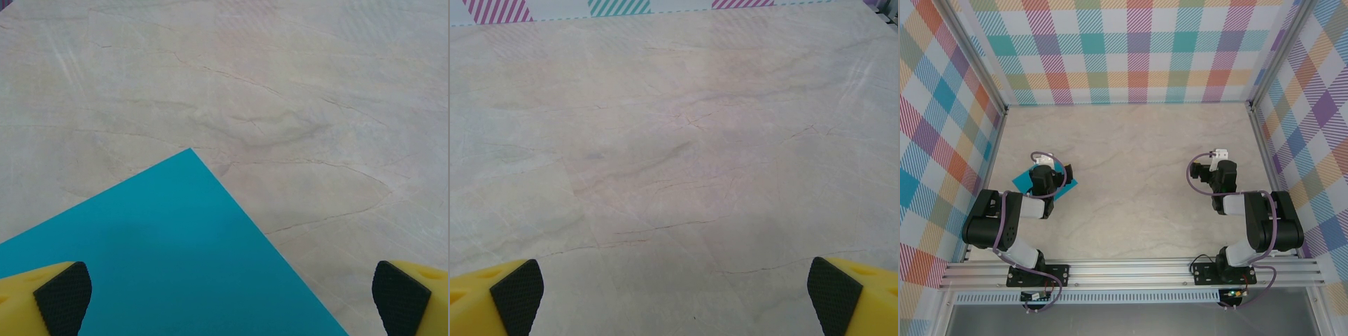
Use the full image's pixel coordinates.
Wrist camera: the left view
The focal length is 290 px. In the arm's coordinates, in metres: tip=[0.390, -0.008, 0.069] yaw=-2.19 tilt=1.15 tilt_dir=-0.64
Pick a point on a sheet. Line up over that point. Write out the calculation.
Sheet: pixel (173, 262)
Going straight down, the gripper lands at: (225, 316)
Gap right in the image ≈ -0.027 m
Gap up in the image ≈ 0.025 m
Image right, in the arm's axes = (cos(yaw), sin(yaw)) = (cos(-2.19), sin(-2.19)) = (-0.580, -0.814)
Image up, in the arm's axes = (-sin(yaw), cos(yaw)) = (0.814, -0.580)
Move = gap right × image right + gap up × image up = -0.027 × (-0.580, -0.814) + 0.025 × (0.814, -0.580) = (0.036, 0.007) m
Goal = tip + move = (0.390, -0.008) + (0.036, 0.007) = (0.426, -0.001) m
Distance to move = √(0.036² + 0.007²) = 0.037 m
Already lined up (within 0.02 m)? 0.037 ≥ 0.02, so no
